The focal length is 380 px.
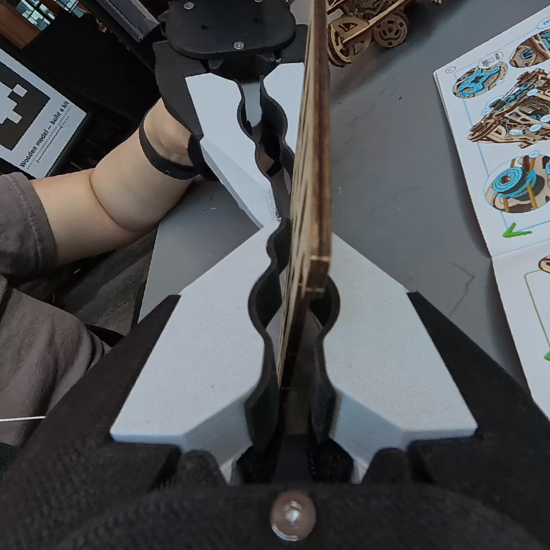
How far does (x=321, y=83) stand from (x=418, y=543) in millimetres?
85

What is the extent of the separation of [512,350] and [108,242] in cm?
44.0

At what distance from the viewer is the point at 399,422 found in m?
0.066

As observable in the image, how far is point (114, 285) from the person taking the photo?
2.434 m

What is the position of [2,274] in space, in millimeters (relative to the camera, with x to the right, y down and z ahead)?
(-279, -3, 410)

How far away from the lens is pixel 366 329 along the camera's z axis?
3.32 inches

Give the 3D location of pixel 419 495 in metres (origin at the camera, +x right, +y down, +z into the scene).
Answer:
(0.020, 0.030, 0.053)

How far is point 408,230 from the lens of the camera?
0.195 metres

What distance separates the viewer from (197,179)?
424 millimetres

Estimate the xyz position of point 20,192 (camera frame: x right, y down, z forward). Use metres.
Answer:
(-0.264, -0.089, 0.410)

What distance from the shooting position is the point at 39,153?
80.9cm

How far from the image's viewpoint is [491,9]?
230 mm

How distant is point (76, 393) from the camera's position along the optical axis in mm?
75

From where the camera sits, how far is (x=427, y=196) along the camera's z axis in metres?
0.197
